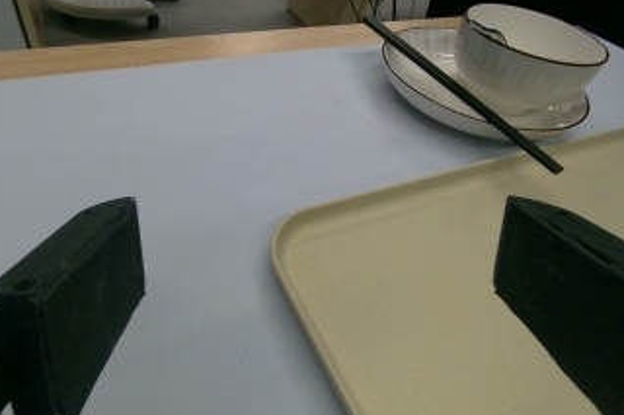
### In this gripper camera view, is the white bowl at x=529, y=59 narrow enough to fit between fingers that open to 20 centimeters?
yep

### Versus the white bowl at x=529, y=59, is the beige tray at x=433, y=359 closer or farther in camera depth?
closer

### hey, quick one: if someone slid the white plate at x=439, y=39 over to the beige tray at x=433, y=359, would it be getting closer to the camera or farther from it?
closer

### Taking the beige tray at x=433, y=359 as the fixed target, in which direction, right or left, must the white bowl at x=529, y=59 travel within the frame?
left

